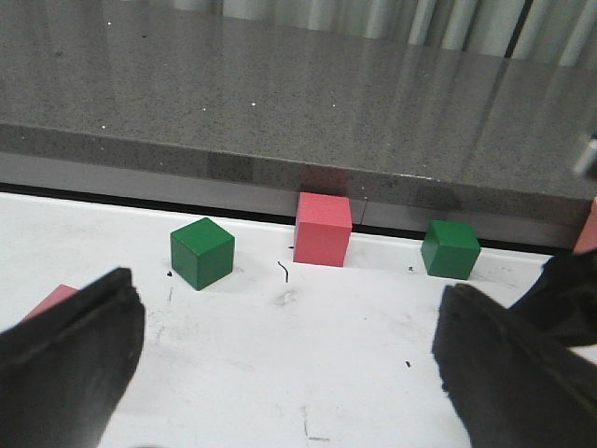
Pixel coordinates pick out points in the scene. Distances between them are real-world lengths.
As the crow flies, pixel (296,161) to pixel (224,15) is 68.8 centimeters.
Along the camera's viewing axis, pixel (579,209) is 56.5 centimeters out.
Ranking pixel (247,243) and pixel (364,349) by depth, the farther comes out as pixel (247,243).
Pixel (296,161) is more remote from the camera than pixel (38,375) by 47.4 centimeters.
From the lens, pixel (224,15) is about 108.1 centimeters away.
